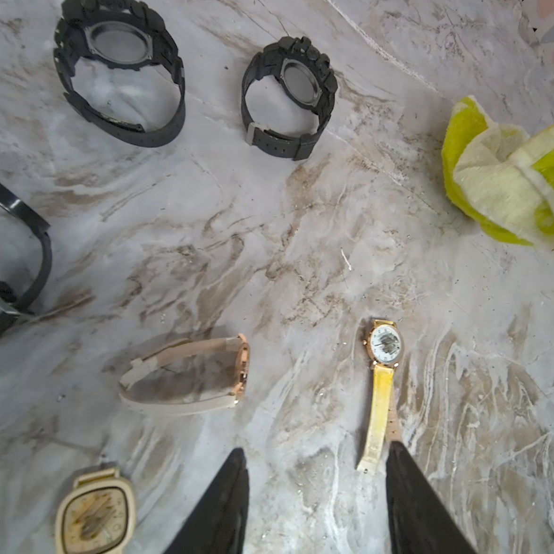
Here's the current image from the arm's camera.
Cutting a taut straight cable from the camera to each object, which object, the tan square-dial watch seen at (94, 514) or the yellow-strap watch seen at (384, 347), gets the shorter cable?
The tan square-dial watch
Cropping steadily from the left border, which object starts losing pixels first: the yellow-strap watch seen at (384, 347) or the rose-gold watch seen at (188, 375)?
The rose-gold watch
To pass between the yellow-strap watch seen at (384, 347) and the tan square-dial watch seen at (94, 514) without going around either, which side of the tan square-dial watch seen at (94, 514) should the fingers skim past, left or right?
Right
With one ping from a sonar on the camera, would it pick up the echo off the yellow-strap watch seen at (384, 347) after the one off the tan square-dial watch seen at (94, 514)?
Yes
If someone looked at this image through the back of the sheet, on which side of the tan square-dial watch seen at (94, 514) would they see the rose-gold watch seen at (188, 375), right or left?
Left
